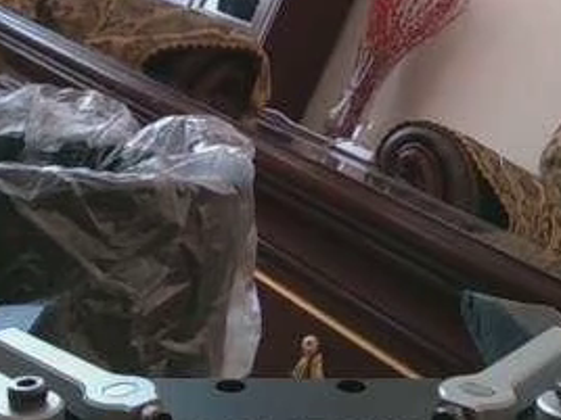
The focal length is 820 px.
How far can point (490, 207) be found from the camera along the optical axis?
1.824m

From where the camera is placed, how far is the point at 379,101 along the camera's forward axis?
304.1 centimetres

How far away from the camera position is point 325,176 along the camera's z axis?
0.607 m

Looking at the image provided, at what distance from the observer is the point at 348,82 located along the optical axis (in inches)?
124.37

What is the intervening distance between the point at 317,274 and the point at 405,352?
0.094 m

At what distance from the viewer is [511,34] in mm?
2777

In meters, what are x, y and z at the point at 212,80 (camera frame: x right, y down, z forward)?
(-0.149, -0.286, 1.772)

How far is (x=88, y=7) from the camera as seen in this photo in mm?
1927

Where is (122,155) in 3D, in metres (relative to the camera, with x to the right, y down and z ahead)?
(-0.078, -0.027, 0.399)

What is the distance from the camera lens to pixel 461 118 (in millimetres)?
2828

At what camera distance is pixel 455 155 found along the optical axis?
188.0cm

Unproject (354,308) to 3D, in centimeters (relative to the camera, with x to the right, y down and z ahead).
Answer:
(5.3, 6.9, 60.3)

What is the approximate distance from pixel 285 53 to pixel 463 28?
2.137 feet

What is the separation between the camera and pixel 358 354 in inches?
23.45
